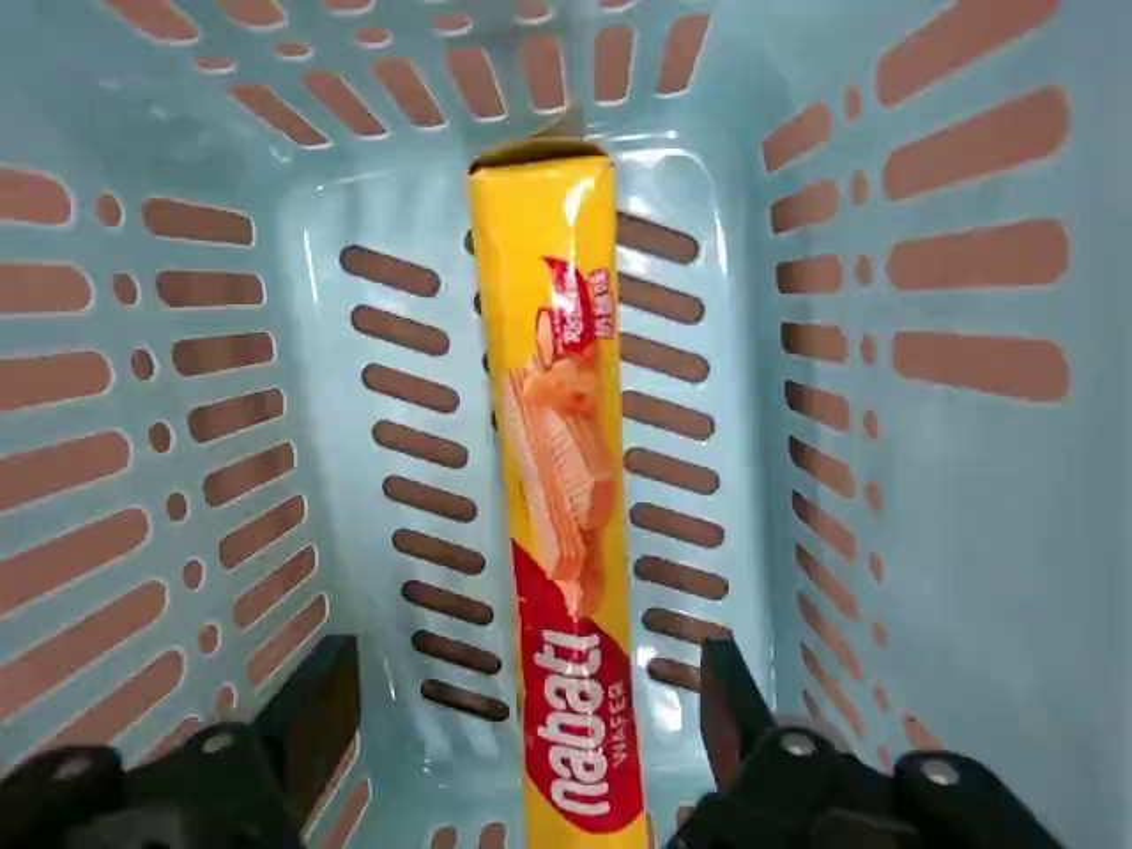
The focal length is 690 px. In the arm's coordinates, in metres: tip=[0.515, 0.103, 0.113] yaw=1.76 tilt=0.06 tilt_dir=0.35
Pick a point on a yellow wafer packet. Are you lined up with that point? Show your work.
Yellow wafer packet: at (558, 533)
Where the gripper would land: (535, 630)
Offset right in the picture ≈ 0.006 m
Offset up in the picture ≈ 0.025 m
Picture right, in the arm's axes = (cos(yaw), sin(yaw)) = (cos(1.76), sin(1.76)) = (-0.188, 0.982)
Picture up, in the arm's axes = (-sin(yaw), cos(yaw)) = (-0.982, -0.188)
Move = offset right × picture right + offset up × picture up = 0.006 × (-0.188, 0.982) + 0.025 × (-0.982, -0.188) = (-0.026, 0.001) m
New position = tip + move = (0.515, 0.103) + (-0.026, 0.001) = (0.489, 0.104) m
Length of the move = √((-0.026)² + 0.001²) = 0.026 m
Lined up (within 0.02 m)? 0.026 ≥ 0.02, so no
